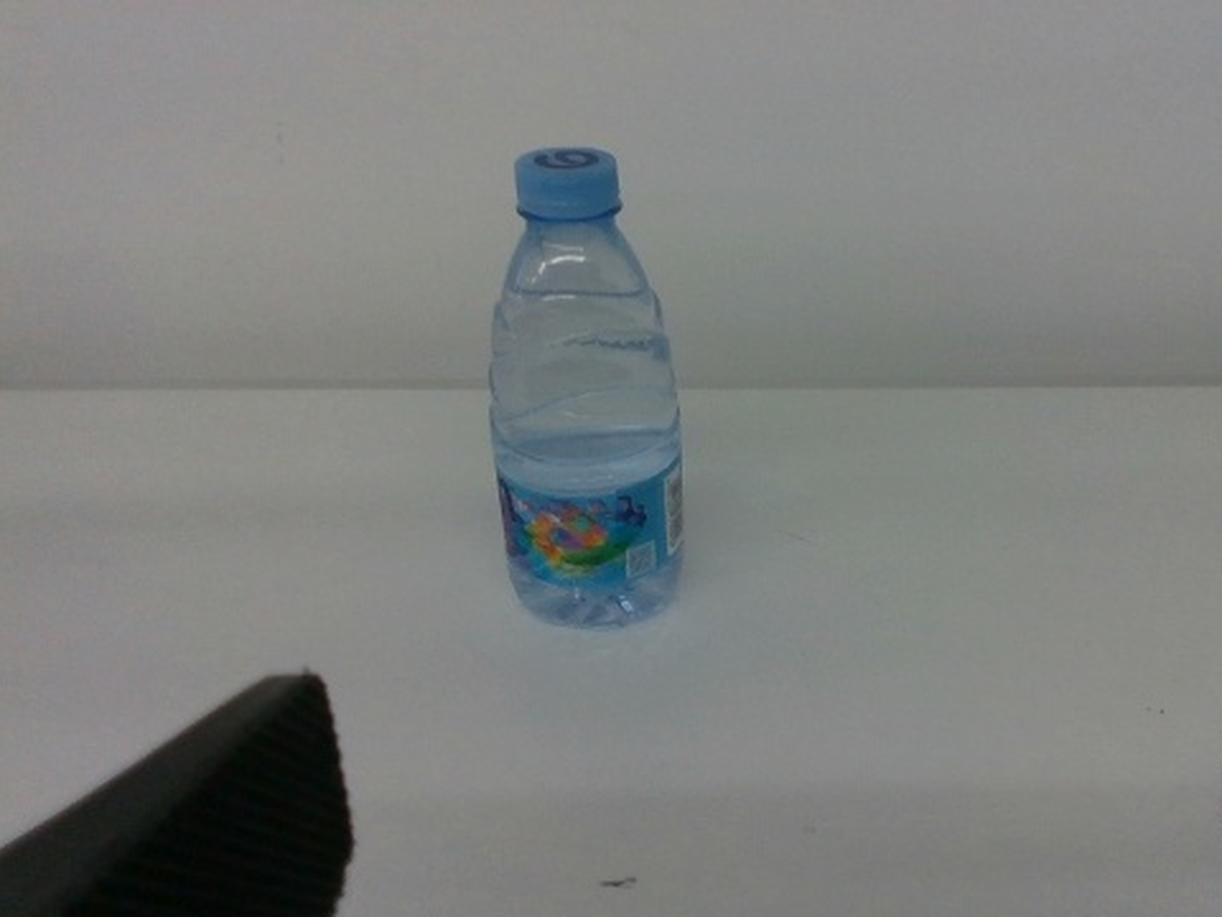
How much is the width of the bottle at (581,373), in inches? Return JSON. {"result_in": 2.3}
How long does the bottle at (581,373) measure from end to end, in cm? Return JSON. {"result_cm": 16.1}
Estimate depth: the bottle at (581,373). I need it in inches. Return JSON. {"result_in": 14.2}
